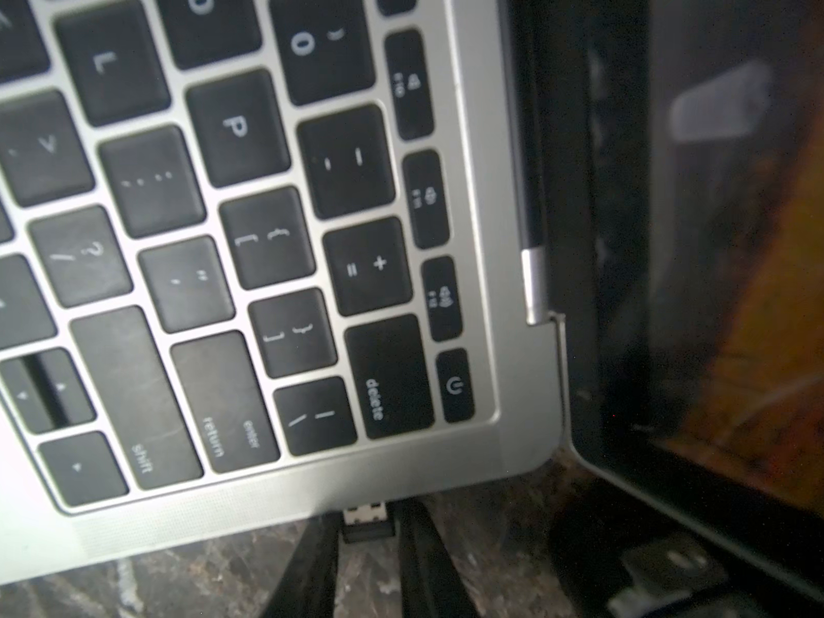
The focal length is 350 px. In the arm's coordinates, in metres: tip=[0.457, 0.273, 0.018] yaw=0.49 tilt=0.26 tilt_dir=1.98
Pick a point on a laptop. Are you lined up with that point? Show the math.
Laptop: at (205, 329)
Going straight down, the gripper lands at: (366, 515)
Gap right in the picture ~ -0.035 m
Gap up in the picture ~ 0.051 m
Picture right, in the arm's axes = (cos(yaw), sin(yaw)) = (cos(0.49), sin(0.49)) = (0.882, 0.471)
Picture up, in the arm's axes = (-sin(yaw), cos(yaw)) = (-0.471, 0.882)
Move = gap right * picture right + gap up * picture up = -0.035 * (0.882, 0.471) + 0.051 * (-0.471, 0.882) = (-0.055, 0.028) m
Target = tip + move = (0.457, 0.273) + (-0.055, 0.028) = (0.402, 0.301) m
Distance to move = sqrt((-0.055)**2 + 0.028**2) = 0.062 m
Lined up (within 0.02 m)? 0.062 >= 0.02, so no
